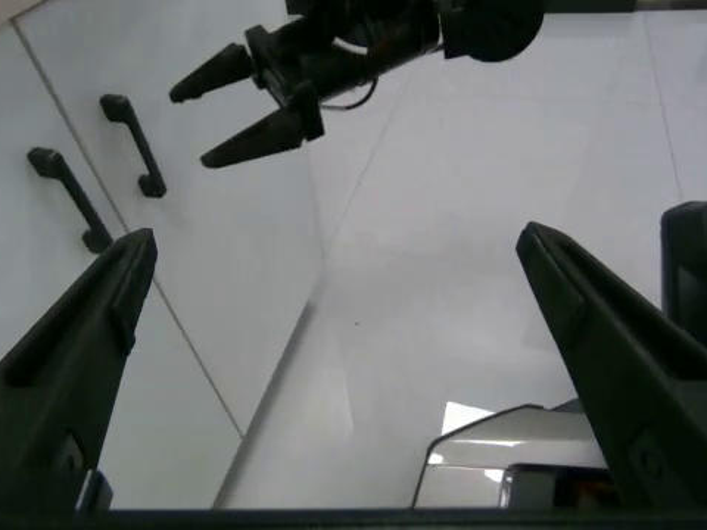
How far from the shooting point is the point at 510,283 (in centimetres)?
107.8

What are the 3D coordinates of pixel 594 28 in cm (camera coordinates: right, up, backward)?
(85.4, 84.8, -183.8)

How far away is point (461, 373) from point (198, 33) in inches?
28.69

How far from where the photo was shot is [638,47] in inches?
67.80

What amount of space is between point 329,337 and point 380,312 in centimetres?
12.4

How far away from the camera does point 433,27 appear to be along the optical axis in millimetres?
360

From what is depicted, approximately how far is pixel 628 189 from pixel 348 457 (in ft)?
3.06

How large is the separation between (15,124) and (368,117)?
132.4cm

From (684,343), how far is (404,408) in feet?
2.78

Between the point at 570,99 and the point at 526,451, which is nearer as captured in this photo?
the point at 526,451

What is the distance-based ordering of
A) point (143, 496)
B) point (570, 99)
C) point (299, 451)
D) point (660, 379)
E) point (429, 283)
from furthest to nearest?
point (570, 99)
point (429, 283)
point (299, 451)
point (143, 496)
point (660, 379)

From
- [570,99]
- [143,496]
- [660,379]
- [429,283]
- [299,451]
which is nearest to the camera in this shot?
[660,379]

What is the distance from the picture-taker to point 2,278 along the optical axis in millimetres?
332

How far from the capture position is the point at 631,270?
3.548 ft

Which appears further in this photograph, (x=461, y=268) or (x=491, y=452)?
(x=461, y=268)

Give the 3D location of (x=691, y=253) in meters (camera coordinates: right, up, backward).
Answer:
(0.335, 0.011, -0.519)

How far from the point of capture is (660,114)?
4.703ft

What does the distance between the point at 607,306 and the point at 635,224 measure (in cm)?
121.2

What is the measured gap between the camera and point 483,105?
1.53m

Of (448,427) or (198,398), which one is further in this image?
(448,427)

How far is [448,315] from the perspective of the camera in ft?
3.38

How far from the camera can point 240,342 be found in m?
0.70

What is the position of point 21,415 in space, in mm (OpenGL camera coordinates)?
(-53, -24, -72)
